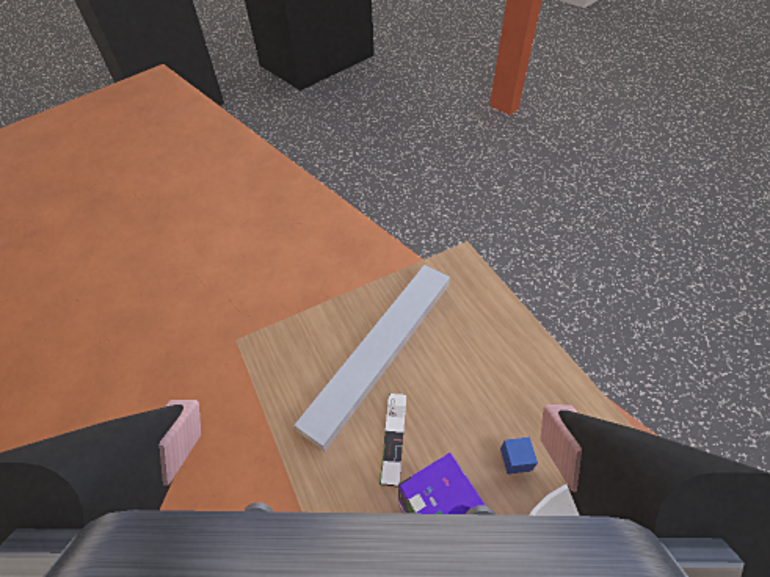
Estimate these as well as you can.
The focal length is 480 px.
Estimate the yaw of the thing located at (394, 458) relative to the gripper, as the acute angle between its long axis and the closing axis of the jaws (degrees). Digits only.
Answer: 84
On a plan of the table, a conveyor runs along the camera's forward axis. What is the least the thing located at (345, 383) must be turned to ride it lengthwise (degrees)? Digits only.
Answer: 36
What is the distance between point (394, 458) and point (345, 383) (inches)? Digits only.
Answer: 3.2
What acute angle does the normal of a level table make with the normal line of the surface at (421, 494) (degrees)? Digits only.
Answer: 0
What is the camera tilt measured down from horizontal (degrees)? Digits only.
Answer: 52
